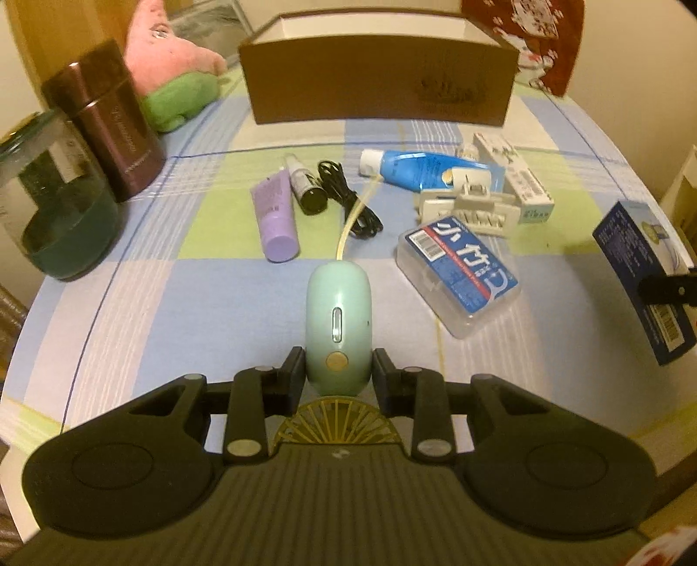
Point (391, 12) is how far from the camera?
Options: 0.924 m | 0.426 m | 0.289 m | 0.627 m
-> 0.426 m
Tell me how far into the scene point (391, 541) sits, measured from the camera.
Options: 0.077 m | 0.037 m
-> 0.037 m
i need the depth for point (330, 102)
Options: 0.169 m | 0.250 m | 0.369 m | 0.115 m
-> 0.369 m
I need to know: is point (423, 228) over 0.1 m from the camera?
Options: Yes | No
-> Yes
